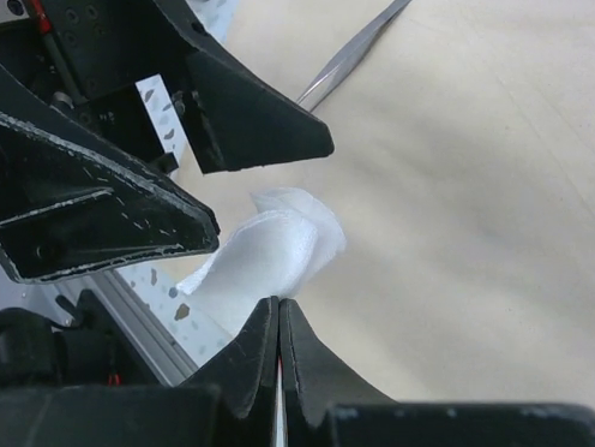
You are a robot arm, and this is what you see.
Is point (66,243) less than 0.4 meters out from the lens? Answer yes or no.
Yes

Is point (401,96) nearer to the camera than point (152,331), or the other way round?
point (401,96)

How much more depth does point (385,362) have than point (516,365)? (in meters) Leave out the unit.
0.053

